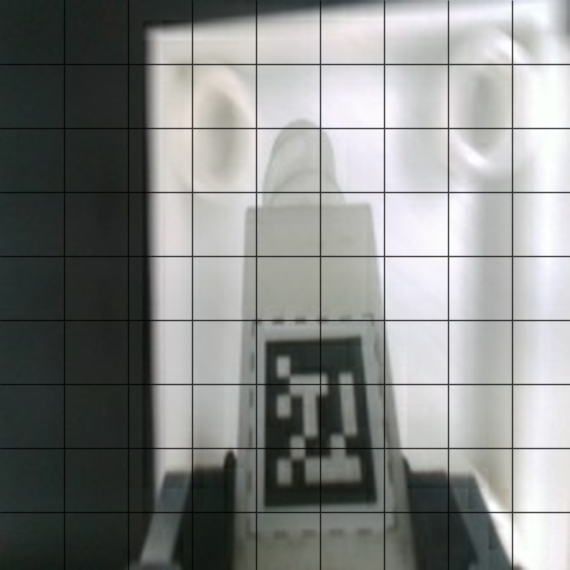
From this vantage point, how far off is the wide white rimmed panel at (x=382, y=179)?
19.4 cm.

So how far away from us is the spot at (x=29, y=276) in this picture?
19.8 cm.

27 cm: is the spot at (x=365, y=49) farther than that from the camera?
Nope.

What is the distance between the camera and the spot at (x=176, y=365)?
20.1 cm.

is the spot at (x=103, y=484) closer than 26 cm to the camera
Yep.

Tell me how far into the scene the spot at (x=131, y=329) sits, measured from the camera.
20.0 cm.

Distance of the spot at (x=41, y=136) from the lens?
19.6 cm.

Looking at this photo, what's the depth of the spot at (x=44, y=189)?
19.7 cm.

